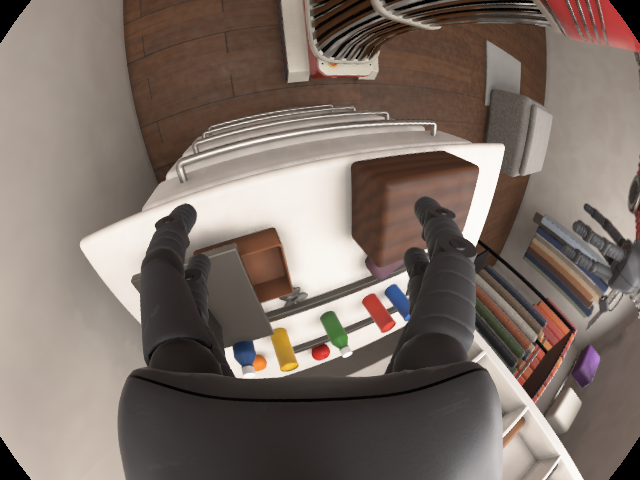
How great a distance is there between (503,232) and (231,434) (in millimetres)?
4376

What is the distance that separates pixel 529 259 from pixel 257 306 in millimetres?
3800

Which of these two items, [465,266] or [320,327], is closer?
[465,266]

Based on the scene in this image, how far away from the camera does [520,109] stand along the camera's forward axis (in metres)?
1.12

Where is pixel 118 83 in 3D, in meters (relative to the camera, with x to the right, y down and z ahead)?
(-0.856, -0.665, 0.514)

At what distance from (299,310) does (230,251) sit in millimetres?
247

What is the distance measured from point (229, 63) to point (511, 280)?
17.062 feet

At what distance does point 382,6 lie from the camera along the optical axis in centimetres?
34.3

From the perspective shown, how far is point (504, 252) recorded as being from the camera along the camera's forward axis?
3.41m

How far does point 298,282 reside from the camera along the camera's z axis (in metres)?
0.44

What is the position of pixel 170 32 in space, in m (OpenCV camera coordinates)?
(-0.695, -0.965, 0.561)

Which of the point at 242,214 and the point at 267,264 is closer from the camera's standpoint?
the point at 242,214

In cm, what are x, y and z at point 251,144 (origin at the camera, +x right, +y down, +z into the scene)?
(-12.0, -16.7, 35.9)

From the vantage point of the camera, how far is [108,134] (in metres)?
0.50

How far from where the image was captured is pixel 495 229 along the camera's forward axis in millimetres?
2776

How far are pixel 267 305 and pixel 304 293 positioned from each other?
0.08 metres

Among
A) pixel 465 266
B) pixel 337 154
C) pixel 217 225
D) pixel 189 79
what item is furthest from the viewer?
pixel 189 79

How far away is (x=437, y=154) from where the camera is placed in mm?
353

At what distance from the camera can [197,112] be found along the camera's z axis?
0.86 metres

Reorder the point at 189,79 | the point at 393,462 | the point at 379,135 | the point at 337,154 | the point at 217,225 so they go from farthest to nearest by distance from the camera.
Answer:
1. the point at 189,79
2. the point at 379,135
3. the point at 337,154
4. the point at 217,225
5. the point at 393,462

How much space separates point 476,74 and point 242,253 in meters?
2.20

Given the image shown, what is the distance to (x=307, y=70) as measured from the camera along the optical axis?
0.83m

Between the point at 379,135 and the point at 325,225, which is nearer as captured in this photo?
the point at 325,225
